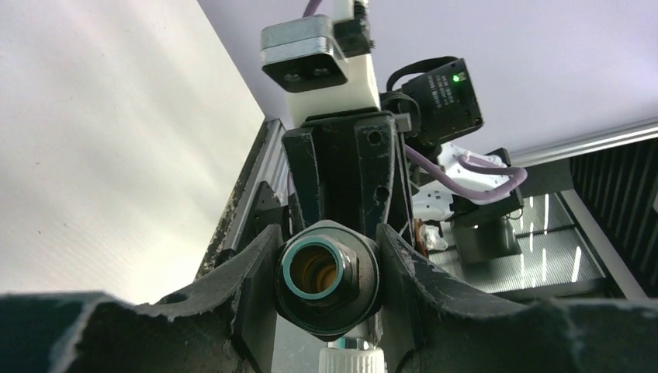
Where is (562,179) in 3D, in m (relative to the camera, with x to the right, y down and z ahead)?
(0.643, -0.024, 0.937)

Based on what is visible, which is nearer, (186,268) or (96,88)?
(96,88)

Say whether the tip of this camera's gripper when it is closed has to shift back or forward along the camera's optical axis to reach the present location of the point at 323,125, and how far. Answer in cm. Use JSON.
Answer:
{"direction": "forward", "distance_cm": 6.2}

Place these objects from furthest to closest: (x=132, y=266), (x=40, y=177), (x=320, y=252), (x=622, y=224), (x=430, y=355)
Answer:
(x=622, y=224)
(x=132, y=266)
(x=40, y=177)
(x=320, y=252)
(x=430, y=355)

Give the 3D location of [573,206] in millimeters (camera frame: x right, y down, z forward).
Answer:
(2925, 227, 4053)

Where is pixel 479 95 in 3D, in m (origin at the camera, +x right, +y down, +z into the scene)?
(0.312, -0.199, 0.719)

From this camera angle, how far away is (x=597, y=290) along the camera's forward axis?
362.7cm

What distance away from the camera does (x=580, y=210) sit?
13.126 ft

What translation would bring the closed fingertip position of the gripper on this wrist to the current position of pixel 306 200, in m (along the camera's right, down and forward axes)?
(-0.016, -0.010, 0.061)

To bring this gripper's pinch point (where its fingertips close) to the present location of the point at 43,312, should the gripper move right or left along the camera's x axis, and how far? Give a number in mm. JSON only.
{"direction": "left", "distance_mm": 28}

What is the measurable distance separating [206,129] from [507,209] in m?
0.479

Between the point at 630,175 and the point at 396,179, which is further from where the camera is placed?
the point at 630,175

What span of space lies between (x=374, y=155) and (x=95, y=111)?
1.070 feet

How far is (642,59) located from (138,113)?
0.890 metres

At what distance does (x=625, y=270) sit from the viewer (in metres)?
3.519

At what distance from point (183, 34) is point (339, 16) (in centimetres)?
45.3

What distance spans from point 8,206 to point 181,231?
0.181 m

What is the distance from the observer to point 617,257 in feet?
11.846

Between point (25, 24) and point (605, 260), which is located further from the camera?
point (605, 260)

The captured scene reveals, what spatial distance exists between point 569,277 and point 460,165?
171.16 inches

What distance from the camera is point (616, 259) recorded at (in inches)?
141.84

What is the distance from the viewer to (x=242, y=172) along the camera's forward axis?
0.603 meters

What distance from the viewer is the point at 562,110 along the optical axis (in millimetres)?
731

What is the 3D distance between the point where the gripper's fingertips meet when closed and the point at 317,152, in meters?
0.077

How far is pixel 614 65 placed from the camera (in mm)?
660

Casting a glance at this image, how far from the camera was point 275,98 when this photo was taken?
2.473 ft

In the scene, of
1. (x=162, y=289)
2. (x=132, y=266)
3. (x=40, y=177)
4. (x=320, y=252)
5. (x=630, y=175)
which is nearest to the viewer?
(x=320, y=252)
